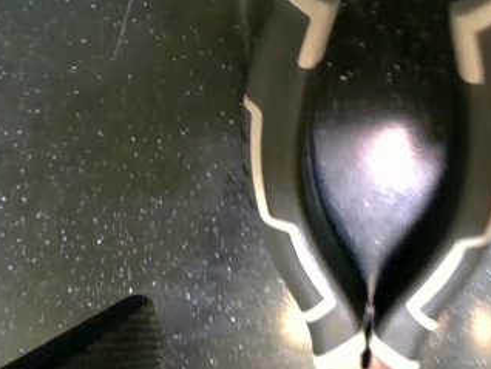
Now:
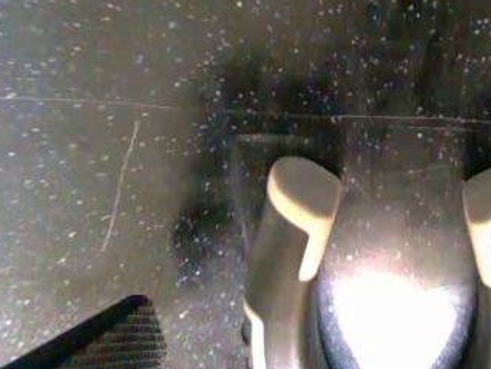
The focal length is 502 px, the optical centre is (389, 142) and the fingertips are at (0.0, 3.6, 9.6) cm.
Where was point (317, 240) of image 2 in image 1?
[318, 24]
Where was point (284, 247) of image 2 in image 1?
[286, 30]
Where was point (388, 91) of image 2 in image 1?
out of view
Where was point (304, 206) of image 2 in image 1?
out of view
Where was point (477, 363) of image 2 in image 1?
[454, 177]
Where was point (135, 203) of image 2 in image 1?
[145, 10]
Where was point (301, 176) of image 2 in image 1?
out of view
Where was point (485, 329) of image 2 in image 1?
[464, 137]
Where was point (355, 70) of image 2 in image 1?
out of view
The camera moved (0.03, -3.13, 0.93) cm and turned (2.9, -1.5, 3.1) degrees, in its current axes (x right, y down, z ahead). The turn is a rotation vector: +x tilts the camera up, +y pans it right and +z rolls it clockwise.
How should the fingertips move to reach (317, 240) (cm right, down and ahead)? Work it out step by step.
Match in image 1: (318, 24)
Lens distortion: small
Corrected for the turn = (318, 24) rotated by (-2.9, 1.5, -3.1) degrees = (327, 54)
Parallax in y = 54 - 240 = -186 px
Pixels from centre = 54 - 142 = -88 px
Depth = (focal length · move down - pixels from centre · move ahead) / parallax = (502 · (-3.13) - (-88) · 0.93) / (-186) = (-1571.26 - (-81.84)) / (-186) = -1489.42 / (-186) = 8.0 cm
Right of the camera = (x - centre x) · depth / focal length = (317 - 389) · 8.0 / 502 = -1.1 cm
Down from the camera = (y - centre y) · depth / focal length = (240 - 142) · 8.0 / 502 = 1.6 cm
Offset = (right, down, depth) - fingertips = (-1.1, 1.6, 8.0) - (0.0, 3.6, 9.6) = (-1.1, -2.0, -1.6) cm
Is that point where the fingertips would close? no
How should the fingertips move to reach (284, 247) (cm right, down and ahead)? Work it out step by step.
Match in image 1: (286, 30)
Lens distortion: small
Corrected for the turn = (286, 30) rotated by (-2.9, 1.5, -3.1) degrees = (295, 62)
Parallax in y = 62 - 247 = -185 px
Pixels from centre = 62 - 142 = -80 px
Depth = (focal length · move down - pixels from centre · move ahead) / parallax = (502 · (-3.13) - (-80) · 0.93) / (-185) = (-1571.26 - (-74.4)) / (-185) = -1496.86 / (-185) = 8.1 cm
Right of the camera = (x - centre x) · depth / focal length = (284 - 389) · 8.1 / 502 = -1.7 cm
Down from the camera = (y - centre y) · depth / focal length = (247 - 142) · 8.1 / 502 = 1.7 cm
Offset = (right, down, depth) - fingertips = (-1.7, 1.7, 8.1) - (0.0, 3.6, 9.6) = (-1.7, -1.9, -1.5) cm
Is that point where the fingertips would close? no
